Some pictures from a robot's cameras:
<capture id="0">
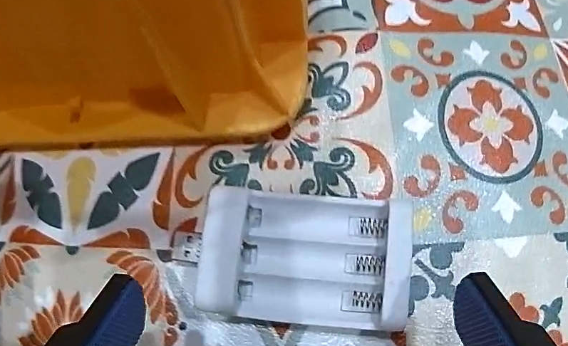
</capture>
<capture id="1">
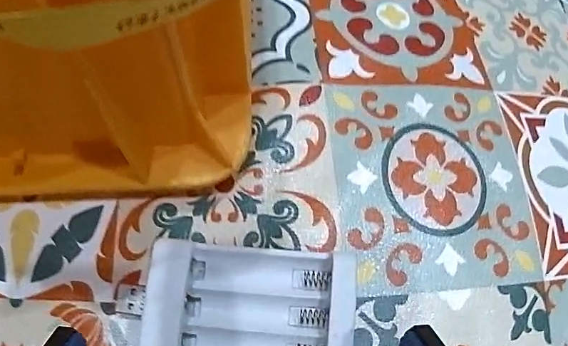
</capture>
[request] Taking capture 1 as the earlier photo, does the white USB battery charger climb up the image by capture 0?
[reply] yes
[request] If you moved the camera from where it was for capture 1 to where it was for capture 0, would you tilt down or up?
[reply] down
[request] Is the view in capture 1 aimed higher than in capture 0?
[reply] yes
